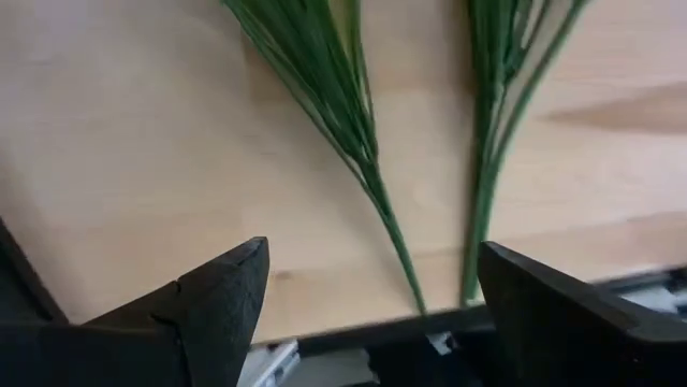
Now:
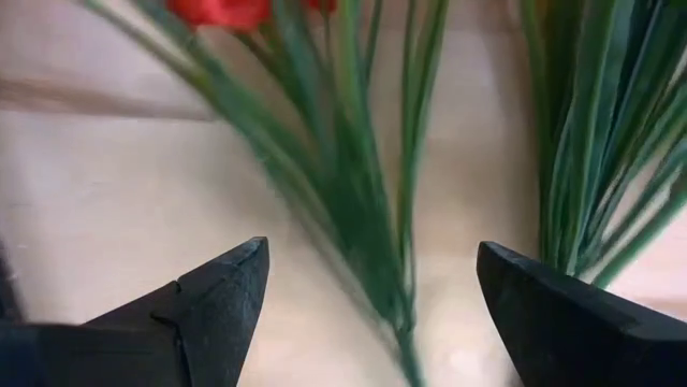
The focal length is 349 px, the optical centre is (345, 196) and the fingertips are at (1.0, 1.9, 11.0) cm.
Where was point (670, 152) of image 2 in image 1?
out of view
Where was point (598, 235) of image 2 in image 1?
[518, 43]
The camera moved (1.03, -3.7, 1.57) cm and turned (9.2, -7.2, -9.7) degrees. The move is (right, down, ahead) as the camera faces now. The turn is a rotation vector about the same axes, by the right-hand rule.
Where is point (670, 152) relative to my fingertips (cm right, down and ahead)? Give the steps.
Match in image 1: out of view, so can't triangulate
Depth by eye: about 11.1 cm
Right of the camera: about 10.5 cm
Down from the camera: about -1.4 cm
Offset = (right, down, depth) - fingertips = (10.5, -1.4, 11.1) - (1.0, 1.9, 11.0) = (9.5, -3.3, 0.1) cm
Between the fingers? no
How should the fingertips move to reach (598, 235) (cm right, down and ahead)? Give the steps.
Match in image 1: (518, 43)
Lens distortion: small
With the camera's turn undone = (518, 43) rotated by (-9.2, 7.2, 9.7) degrees = (586, 132)
Disparity in y = 132 - 235 = -103 px
Pixels from centre = 132 - 196 = -64 px
Depth = (focal length * move down - pixels from centre * move ahead) / disparity = (349 * (-3.7) - (-64) * 1.57) / (-103) = (-1291.3 - (-100.48)) / (-103) = -1190.82 / (-103) = 11.6 cm
Right of the camera = (x - centre x) * depth / focal length = (598 - 345) * 11.6 / 349 = 8.4 cm
Down from the camera = (y - centre y) * depth / focal length = (235 - 196) * 11.6 / 349 = 1.3 cm
Offset = (right, down, depth) - fingertips = (8.4, 1.3, 11.6) - (1.0, 1.9, 11.0) = (7.4, -0.6, 0.6) cm
Between the fingers? no
